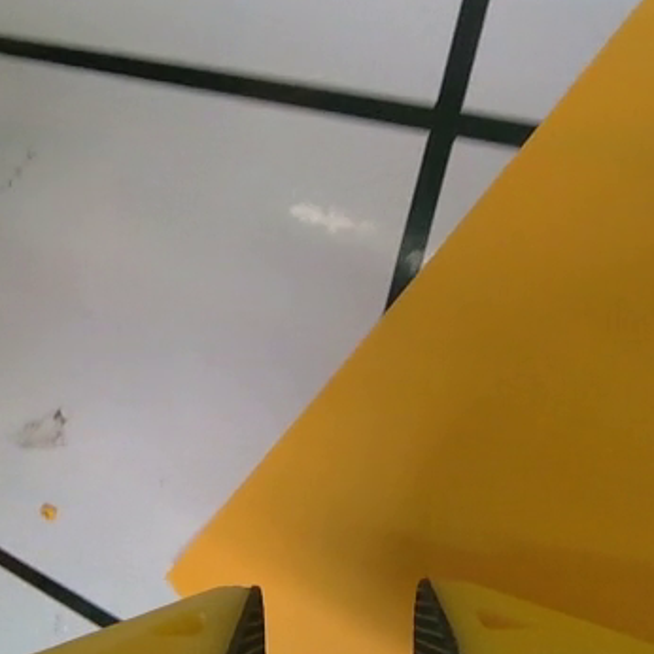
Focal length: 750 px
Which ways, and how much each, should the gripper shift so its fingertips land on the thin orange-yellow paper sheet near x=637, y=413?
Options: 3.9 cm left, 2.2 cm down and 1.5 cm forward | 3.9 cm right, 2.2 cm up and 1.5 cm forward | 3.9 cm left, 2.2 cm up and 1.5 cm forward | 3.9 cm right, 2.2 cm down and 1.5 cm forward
3.9 cm right, 2.2 cm up and 1.5 cm forward
